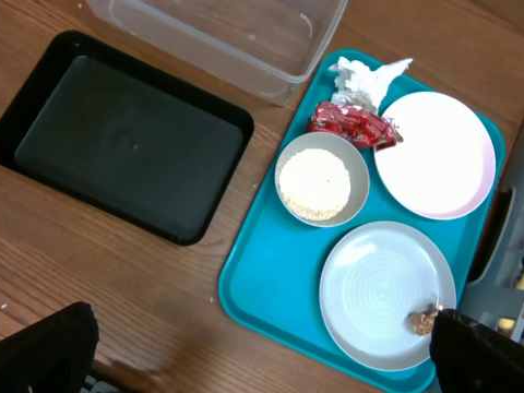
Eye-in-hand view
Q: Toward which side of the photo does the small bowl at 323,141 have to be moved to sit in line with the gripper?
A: Left.
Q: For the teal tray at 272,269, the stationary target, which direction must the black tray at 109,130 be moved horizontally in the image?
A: Right.
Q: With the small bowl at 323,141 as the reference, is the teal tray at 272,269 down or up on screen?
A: Down.
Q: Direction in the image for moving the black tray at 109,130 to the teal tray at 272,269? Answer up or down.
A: Down.
